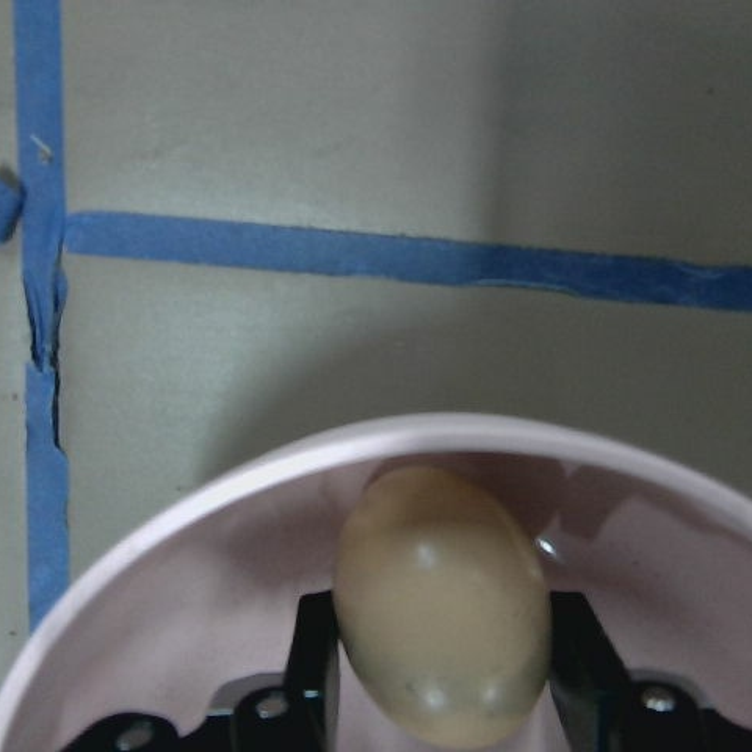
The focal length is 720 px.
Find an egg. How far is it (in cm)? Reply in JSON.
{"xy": [437, 591], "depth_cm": 13.3}
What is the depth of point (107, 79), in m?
0.15
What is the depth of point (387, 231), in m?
0.16
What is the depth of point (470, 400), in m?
0.17
